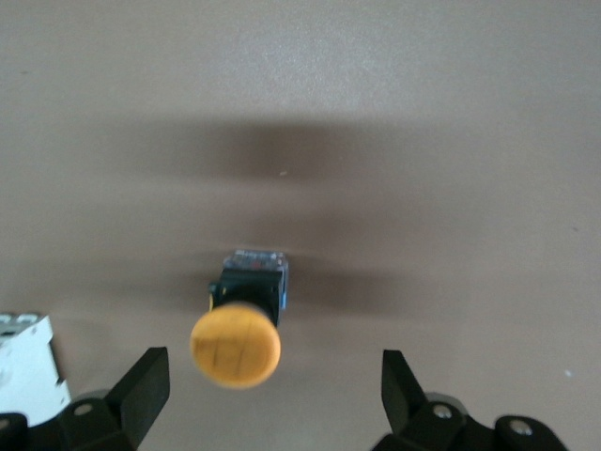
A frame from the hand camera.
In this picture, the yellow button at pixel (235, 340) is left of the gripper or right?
left
